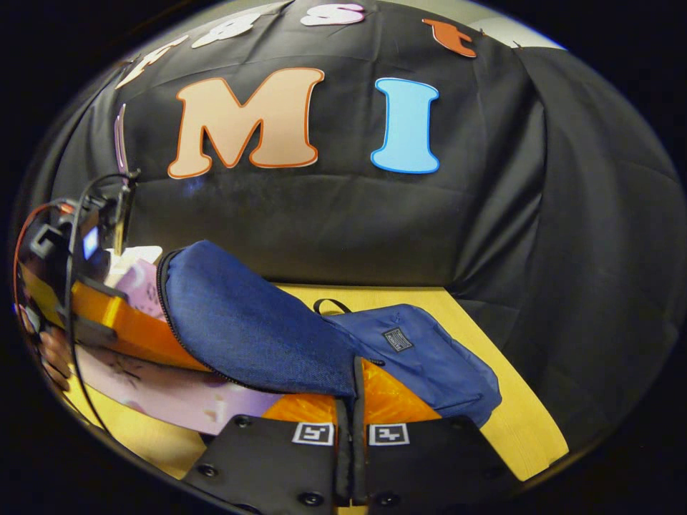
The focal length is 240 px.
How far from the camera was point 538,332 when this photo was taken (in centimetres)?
54.2

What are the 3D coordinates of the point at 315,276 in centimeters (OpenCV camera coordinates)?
(-7.3, 5.7, 60.3)

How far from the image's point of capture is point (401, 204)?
53.6cm

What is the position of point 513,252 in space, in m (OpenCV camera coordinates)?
(0.565, -0.022, 0.612)

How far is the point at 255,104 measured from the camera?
37.6cm

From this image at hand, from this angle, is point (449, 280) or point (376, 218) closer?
point (376, 218)

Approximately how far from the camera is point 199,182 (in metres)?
0.459

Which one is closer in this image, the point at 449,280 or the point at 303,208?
the point at 303,208

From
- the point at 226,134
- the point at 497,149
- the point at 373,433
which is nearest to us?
the point at 373,433

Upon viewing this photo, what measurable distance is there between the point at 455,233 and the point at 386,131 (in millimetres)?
359

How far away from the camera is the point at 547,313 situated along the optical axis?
0.519m

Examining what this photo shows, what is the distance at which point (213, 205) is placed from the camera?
495 mm

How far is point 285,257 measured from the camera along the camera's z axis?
0.573 meters

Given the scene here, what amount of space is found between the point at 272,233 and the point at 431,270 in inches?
17.73

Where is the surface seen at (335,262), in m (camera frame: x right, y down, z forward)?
(-0.021, 0.014, 0.589)

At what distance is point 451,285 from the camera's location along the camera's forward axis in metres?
0.655

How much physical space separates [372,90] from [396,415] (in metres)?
0.634

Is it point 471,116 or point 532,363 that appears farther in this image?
point 532,363

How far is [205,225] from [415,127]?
598 mm

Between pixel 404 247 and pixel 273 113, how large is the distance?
1.641 feet

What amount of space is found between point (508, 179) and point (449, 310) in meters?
0.475

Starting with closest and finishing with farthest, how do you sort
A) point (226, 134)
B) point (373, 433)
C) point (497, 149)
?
point (373, 433)
point (226, 134)
point (497, 149)

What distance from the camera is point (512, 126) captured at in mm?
445
